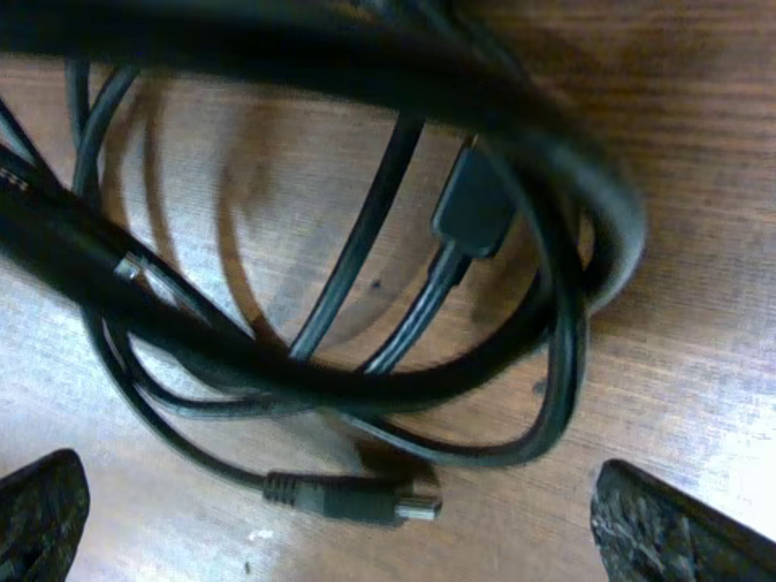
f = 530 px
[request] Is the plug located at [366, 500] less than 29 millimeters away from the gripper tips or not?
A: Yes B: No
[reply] B
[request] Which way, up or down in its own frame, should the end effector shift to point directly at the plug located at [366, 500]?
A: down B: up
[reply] A
